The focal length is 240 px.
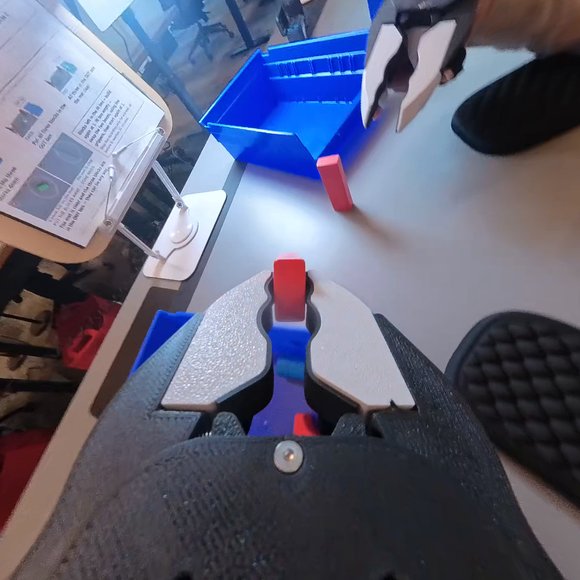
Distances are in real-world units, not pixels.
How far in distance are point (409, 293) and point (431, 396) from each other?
0.853ft

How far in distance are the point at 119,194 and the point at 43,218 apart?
9.8 cm

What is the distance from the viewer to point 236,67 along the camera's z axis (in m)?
2.70

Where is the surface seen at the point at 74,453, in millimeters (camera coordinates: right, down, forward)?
(-372, 282, 421)

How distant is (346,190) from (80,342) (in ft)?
5.53

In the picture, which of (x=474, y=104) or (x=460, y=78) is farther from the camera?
(x=460, y=78)

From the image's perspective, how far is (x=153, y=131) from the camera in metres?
0.41

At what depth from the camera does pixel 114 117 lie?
38.4cm

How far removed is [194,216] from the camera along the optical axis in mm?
556

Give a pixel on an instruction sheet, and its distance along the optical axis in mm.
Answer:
[62,125], 340 mm

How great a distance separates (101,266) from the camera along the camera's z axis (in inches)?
79.51

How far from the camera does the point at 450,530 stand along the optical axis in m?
0.04

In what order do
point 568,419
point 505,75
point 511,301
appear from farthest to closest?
point 505,75 > point 511,301 > point 568,419

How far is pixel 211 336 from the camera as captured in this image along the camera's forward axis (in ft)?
0.28

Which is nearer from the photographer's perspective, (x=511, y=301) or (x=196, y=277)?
(x=511, y=301)

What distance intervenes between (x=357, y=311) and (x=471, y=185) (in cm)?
34.2

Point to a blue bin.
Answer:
(163, 332)

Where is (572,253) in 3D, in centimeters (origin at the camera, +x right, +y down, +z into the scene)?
(28.9, -3.7, 24.9)

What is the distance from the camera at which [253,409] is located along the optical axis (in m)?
0.07

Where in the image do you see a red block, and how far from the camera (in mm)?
(289,288), 116 mm
